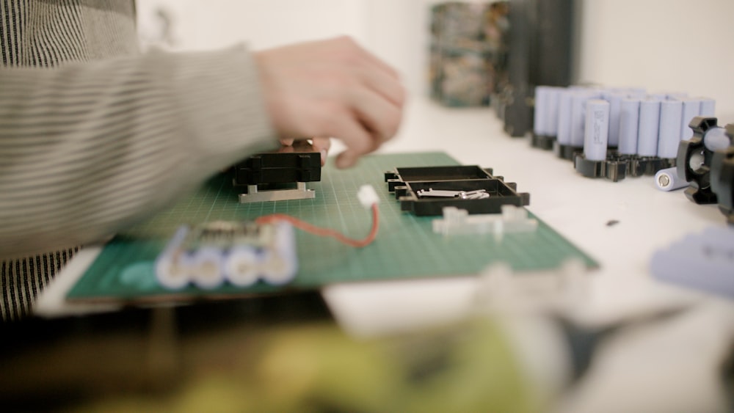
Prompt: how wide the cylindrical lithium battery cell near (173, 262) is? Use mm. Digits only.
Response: 17

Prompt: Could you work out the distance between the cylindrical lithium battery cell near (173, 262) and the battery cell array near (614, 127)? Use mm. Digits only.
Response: 449

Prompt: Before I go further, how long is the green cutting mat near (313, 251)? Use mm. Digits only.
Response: 294

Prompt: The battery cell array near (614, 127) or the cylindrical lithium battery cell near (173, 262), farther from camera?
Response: battery cell array

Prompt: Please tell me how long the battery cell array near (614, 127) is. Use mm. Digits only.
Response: 149

